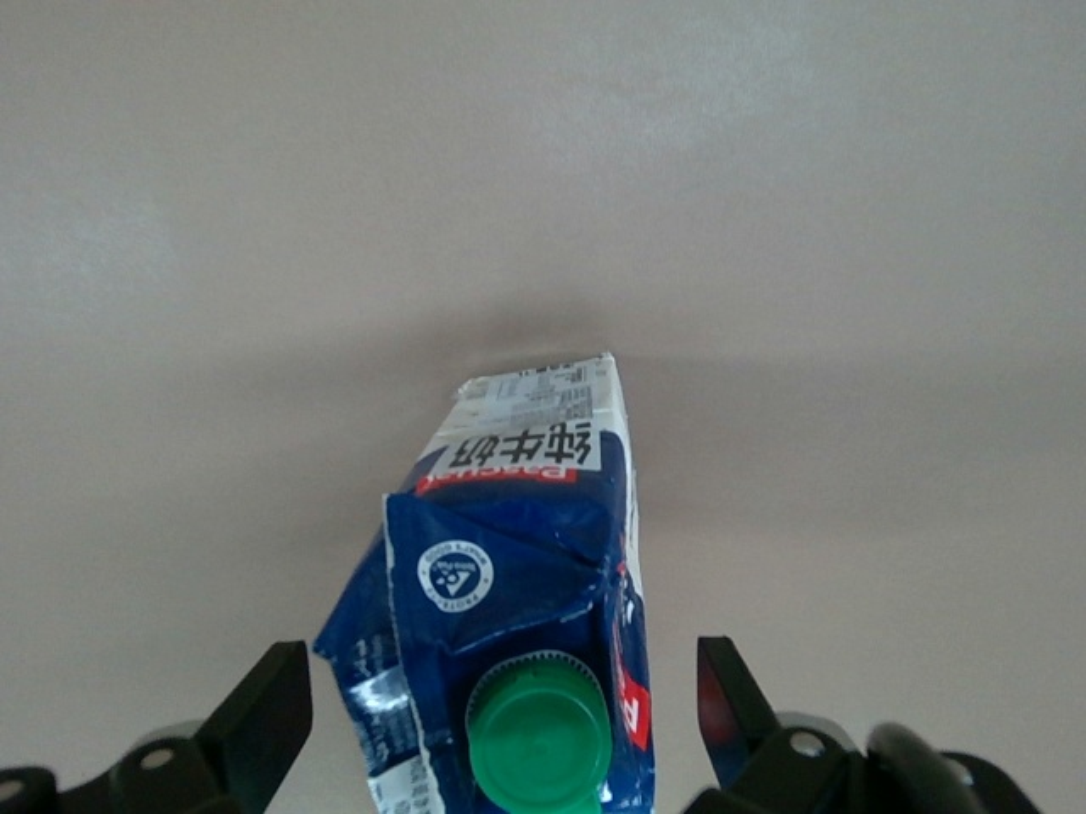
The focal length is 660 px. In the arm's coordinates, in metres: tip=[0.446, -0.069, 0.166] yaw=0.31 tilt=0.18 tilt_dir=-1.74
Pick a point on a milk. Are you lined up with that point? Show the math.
Milk: at (511, 562)
Spot straight below the gripper: (503, 648)
Error right in the image ~ 0.003 m
Error up in the image ~ 0.026 m
Image right, in the arm's axes = (cos(yaw), sin(yaw)) = (cos(0.31), sin(0.31)) = (0.952, 0.305)
Image up, in the arm's axes = (-sin(yaw), cos(yaw)) = (-0.305, 0.952)
Move = error right * image right + error up * image up = 0.003 * (0.952, 0.305) + 0.026 * (-0.305, 0.952) = (-0.005, 0.026) m
New position = tip + move = (0.446, -0.069) + (-0.005, 0.026) = (0.441, -0.043) m
Distance to move = sqrt((-0.005)**2 + 0.026**2) = 0.026 m
Lined up (within 0.02 m)? 0.026 >= 0.02, so no
